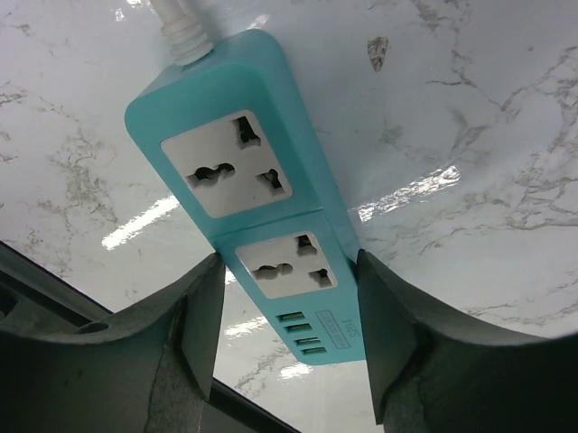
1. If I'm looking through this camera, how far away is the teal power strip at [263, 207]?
Roughly 0.121 meters
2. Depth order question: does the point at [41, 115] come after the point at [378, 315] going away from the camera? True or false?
True
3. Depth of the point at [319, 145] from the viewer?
Roughly 0.138 meters
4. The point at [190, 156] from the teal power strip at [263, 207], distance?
Roughly 0.029 meters
